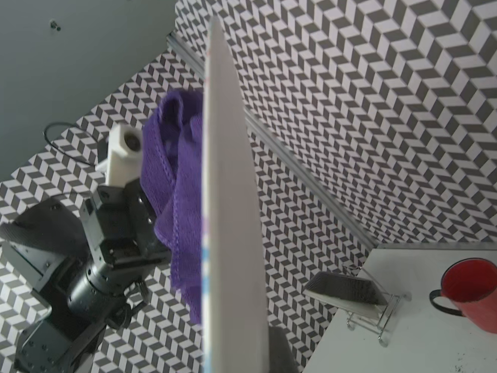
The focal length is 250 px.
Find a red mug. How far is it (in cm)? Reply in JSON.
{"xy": [487, 300], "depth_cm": 38.0}
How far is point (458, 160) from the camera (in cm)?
45.9
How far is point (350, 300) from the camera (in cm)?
54.6
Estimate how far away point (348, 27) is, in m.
0.434
